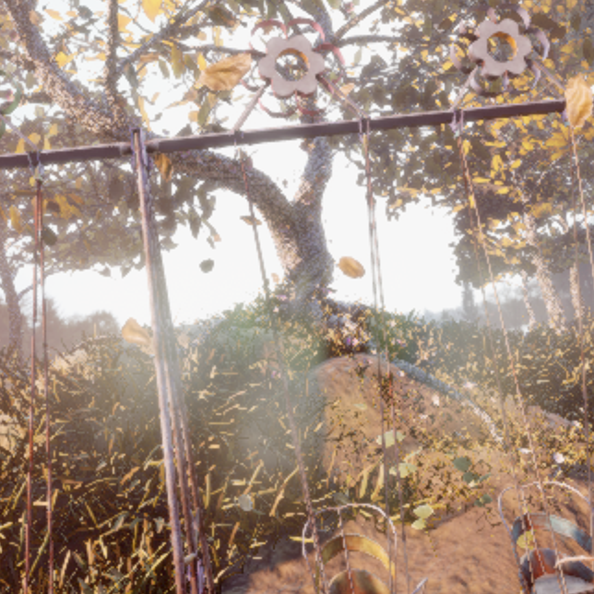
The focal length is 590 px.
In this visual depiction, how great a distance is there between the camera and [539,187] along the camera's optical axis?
1727 inches

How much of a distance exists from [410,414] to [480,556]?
4.24 meters

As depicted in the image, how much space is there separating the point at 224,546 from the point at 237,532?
34cm

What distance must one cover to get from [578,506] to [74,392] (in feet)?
33.9

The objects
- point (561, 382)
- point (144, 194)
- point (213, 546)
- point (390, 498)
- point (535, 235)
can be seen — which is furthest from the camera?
point (535, 235)

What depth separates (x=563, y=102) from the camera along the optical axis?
6.79 m

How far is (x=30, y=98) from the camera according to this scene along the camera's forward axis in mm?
18094

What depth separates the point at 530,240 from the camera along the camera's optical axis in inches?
1722

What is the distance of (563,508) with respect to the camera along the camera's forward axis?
10.2 metres

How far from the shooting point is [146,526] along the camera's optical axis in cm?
1063

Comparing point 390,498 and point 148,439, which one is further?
point 148,439

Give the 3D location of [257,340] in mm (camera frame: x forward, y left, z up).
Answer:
(16972, 1096, -1234)

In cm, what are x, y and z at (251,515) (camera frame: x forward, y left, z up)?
(1083, 80, -397)

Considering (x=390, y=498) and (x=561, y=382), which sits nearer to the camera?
(x=390, y=498)

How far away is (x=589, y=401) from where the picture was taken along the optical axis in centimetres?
1746

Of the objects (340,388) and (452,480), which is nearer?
(452,480)

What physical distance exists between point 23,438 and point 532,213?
4004 cm

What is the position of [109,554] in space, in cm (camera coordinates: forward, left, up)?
(1025, 316, -438)

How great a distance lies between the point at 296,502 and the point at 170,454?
638 centimetres

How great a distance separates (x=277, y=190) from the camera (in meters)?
21.5

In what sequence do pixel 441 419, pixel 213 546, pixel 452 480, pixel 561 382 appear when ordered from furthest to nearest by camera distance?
pixel 561 382 → pixel 441 419 → pixel 452 480 → pixel 213 546

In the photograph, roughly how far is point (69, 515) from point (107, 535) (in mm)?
923

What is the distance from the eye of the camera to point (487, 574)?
920 centimetres
